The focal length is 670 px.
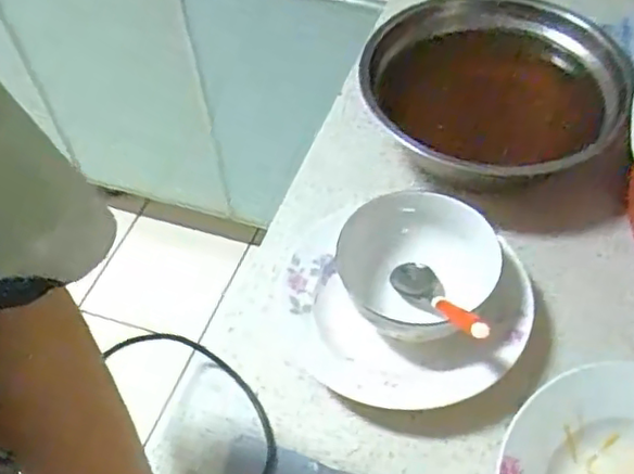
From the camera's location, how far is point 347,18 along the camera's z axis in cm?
102.5

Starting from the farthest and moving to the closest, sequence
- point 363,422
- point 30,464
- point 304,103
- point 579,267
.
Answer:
point 304,103 → point 579,267 → point 363,422 → point 30,464

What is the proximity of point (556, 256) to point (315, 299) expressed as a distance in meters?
0.22

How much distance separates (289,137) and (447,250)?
0.82 metres

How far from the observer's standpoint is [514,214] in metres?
0.69

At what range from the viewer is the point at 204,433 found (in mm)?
507

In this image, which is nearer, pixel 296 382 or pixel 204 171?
pixel 296 382

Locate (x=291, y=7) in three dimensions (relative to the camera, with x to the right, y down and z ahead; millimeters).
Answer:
(-36, -339, 1060)

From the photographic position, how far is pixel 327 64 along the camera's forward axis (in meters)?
1.13

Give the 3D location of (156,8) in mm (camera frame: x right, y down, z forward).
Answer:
(-269, -381, 1207)

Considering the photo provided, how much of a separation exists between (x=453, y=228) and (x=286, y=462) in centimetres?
22.5

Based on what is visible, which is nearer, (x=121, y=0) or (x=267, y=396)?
(x=267, y=396)

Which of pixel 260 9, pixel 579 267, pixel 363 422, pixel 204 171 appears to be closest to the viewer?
pixel 363 422

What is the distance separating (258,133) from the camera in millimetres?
1342

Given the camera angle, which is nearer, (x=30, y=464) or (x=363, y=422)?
(x=30, y=464)

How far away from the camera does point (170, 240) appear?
1664 millimetres

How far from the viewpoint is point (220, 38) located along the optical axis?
1.20 m

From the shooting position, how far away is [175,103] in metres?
1.37

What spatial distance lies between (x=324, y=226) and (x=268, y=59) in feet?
2.16

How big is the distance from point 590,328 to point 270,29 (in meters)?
0.76

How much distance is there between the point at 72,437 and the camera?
321 millimetres

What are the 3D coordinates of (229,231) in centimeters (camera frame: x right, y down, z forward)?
(-20.3, -0.8, 159.5)

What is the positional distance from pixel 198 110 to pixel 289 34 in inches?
12.53
